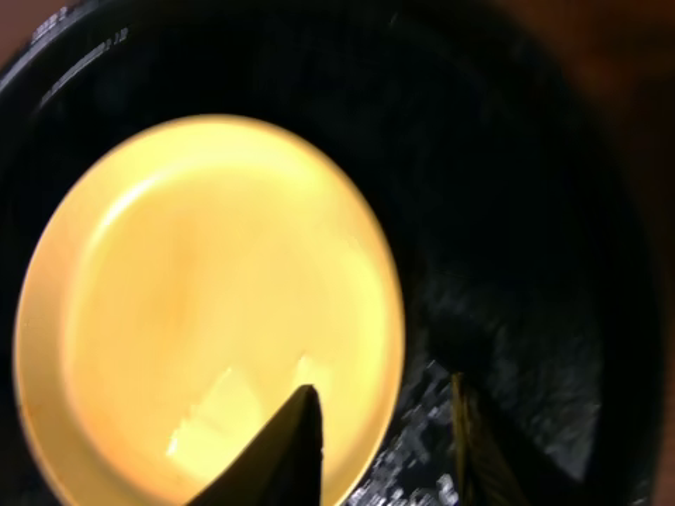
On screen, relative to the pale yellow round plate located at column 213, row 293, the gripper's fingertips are lower.
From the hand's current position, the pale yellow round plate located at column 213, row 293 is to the left.
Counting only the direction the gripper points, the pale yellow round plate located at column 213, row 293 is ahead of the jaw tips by 11.1cm.
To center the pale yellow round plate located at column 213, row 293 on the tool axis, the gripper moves 7.6cm left and 3.4cm down.
